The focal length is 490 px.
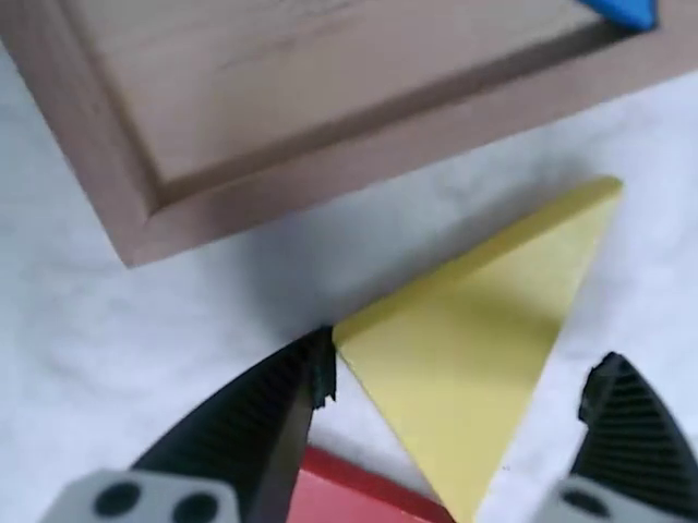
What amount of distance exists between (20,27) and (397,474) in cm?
13.3

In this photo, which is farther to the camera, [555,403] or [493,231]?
[555,403]

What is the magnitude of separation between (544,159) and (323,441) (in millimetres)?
89

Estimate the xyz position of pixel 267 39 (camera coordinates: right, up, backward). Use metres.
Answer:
(-0.017, 0.042, -0.092)

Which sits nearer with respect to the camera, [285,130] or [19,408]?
[285,130]

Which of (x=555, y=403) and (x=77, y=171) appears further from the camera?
(x=555, y=403)

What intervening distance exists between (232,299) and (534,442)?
91 millimetres

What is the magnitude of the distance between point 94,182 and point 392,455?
0.10 m

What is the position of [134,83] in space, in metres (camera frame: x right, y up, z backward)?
(-0.043, 0.034, -0.094)

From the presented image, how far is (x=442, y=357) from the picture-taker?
0.380 feet

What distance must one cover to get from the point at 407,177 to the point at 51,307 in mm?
84

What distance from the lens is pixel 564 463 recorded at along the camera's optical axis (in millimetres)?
140

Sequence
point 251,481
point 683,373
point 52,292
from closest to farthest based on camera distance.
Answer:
point 251,481, point 52,292, point 683,373

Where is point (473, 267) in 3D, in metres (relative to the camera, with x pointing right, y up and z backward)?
(0.025, -0.001, -0.109)

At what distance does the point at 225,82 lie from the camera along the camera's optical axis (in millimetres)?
95

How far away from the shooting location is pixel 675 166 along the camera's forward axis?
0.11 metres

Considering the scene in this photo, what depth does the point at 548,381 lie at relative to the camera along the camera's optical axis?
0.424ft

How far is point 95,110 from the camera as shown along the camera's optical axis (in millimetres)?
92

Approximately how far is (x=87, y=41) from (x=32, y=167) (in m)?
0.03

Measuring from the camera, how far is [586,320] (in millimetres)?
123

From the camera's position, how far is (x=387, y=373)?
116mm

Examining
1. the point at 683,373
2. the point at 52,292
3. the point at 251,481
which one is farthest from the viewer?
the point at 683,373

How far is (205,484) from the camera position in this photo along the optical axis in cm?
7.4
